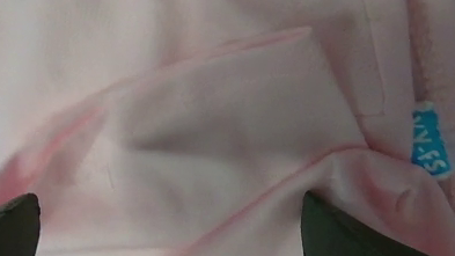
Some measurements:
Q1. Suppose the image is cut in two down the middle and only the right piece is saved. Is the blue label at [430, 143] in the saved piece?
A1. yes

Q2. If the blue label at [430, 143] gets towed away from the middle of the image, which side goes first, left or right?
A2. right

